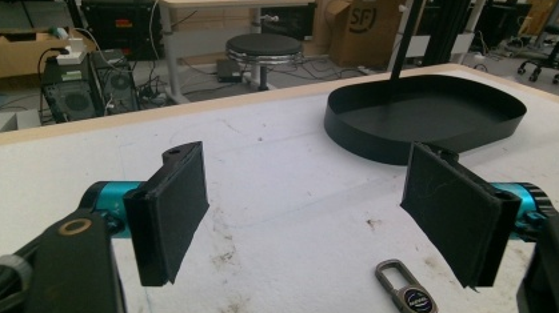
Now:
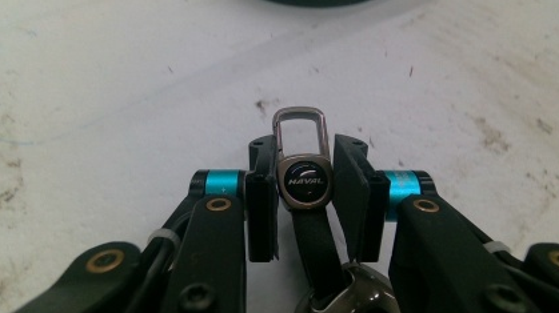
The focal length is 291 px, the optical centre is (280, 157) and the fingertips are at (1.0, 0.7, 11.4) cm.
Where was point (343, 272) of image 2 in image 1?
out of view
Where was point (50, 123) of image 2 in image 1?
[243, 216]
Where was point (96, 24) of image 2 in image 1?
[258, 159]
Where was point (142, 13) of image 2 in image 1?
[284, 156]
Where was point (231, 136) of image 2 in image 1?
[355, 239]
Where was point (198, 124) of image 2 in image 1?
[333, 229]
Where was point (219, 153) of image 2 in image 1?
[349, 249]
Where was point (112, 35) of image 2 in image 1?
[269, 167]
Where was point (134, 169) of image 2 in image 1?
[299, 251]
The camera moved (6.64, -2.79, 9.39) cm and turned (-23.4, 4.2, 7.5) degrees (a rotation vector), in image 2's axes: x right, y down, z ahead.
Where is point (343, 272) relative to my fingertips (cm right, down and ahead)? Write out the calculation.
Same point in image 1: out of view, so can't triangulate
Depth by eye ≈ 8.7 cm
Right of the camera = (x − centre x) × depth ÷ focal length = (343 − 280) × 8.7 ÷ 291 = 1.9 cm
Down from the camera = (y − centre y) × depth ÷ focal length = (272 − 157) × 8.7 ÷ 291 = 3.4 cm
Offset = (right, down, depth) − fingertips = (1.9, 3.4, 8.7) − (1.0, 0.7, 11.4) = (0.9, 2.7, -2.7) cm
Is that point where the fingertips would close? maybe
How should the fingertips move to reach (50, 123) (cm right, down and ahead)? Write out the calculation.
Same point in image 1: (243, 216)
Lens distortion: small
Corrected for the turn = (243, 216) rotated by (23.4, -4.2, -7.5) degrees = (221, 102)
Disparity in x = 221 − 50 = 171 px
Pixels from centre = 221 − 280 = -59 px
Depth = (focal length × move right − pixels from centre × move ahead) ÷ disparity = (291 × 6.64 − (-59) × 9.39) ÷ 171 = (1932.24 − (-554.01)) ÷ 171 = 2486.25 ÷ 171 = 14.5 cm
Right of the camera = (x − centre x) × depth ÷ focal length = (50 − 280) × 14.5 ÷ 291 = -11.5 cm
Down from the camera = (y − centre y) × depth ÷ focal length = (123 − 157) × 14.5 ÷ 291 = -1.7 cm
Offset = (right, down, depth) − fingertips = (-11.5, -1.7, 14.5) − (1.0, 0.7, 11.4) = (-12.5, -2.4, 3.1) cm
Is that point where the fingertips would close? no
